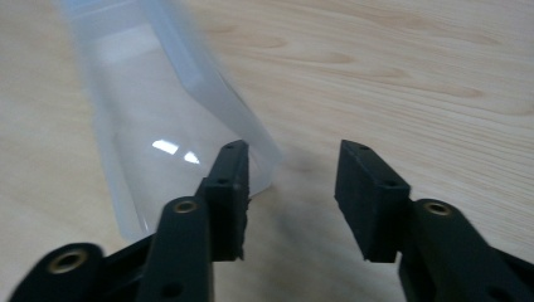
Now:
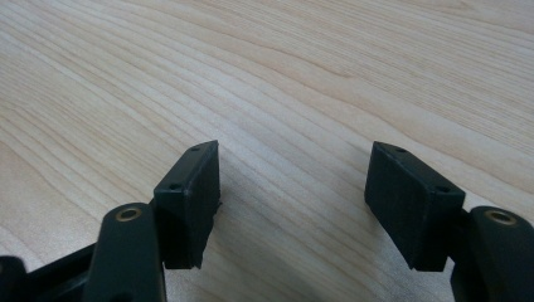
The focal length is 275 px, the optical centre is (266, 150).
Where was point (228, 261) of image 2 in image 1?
out of view
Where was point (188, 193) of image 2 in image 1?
on the gripper
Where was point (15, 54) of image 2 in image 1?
out of view
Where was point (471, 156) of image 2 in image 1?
hidden
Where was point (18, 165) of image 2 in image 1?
out of view
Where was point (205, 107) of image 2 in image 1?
hidden
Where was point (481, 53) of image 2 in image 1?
[422, 123]
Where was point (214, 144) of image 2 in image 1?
on the gripper
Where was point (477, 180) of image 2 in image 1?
hidden
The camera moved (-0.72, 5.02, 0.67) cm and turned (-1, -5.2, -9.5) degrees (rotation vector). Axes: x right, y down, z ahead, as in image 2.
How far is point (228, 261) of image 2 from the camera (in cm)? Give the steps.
In image 1: out of view, so can't triangulate
Depth by eye ~ 9.5 cm
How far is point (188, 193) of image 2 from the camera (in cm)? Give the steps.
In image 1: it moves with the camera, so can't triangulate
Depth by eye ~ 6.4 cm
